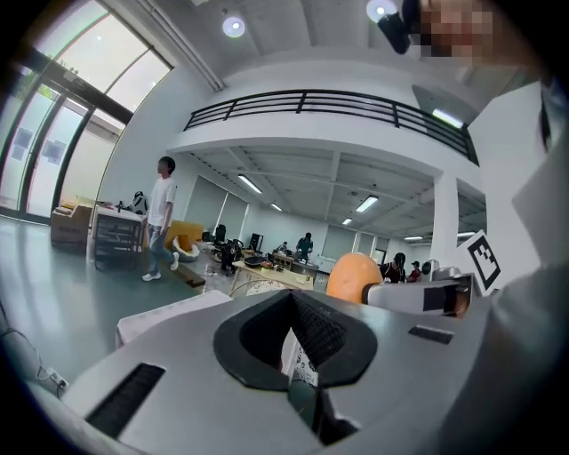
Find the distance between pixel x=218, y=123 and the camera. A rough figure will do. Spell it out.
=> one hundred ninety-one centimetres
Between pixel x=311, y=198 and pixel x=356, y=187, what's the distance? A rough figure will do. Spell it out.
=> two hundred ten centimetres
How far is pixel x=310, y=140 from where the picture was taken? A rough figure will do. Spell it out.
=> one hundred forty-three centimetres
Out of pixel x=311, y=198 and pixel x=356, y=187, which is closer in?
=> pixel x=356, y=187
